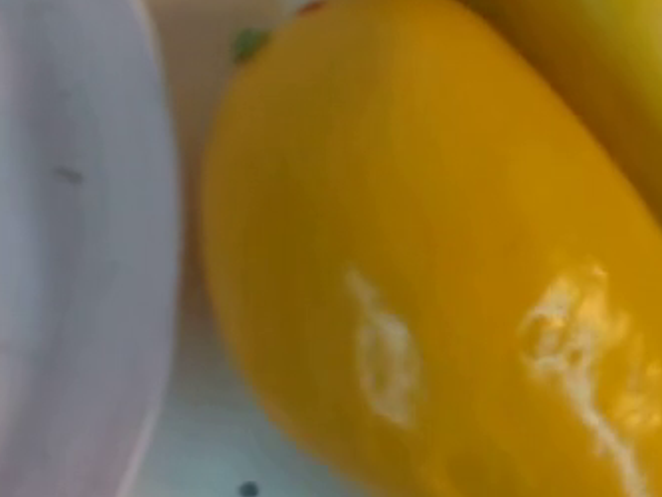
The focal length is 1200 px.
**Question:** How much distance separates the camera from the bananas seen at (647, 50)?
**Answer:** Roughly 7.4 in

**Question:** What is the depth value of the point at (303, 245)?
**Answer:** Roughly 6.5 in

**Question:** the point at (585, 390) further from lens than the point at (175, 181)
Return a boolean.
**Answer:** False

**Question:** How far from the camera would you say the point at (651, 438) is?
**Answer:** Roughly 6.7 in

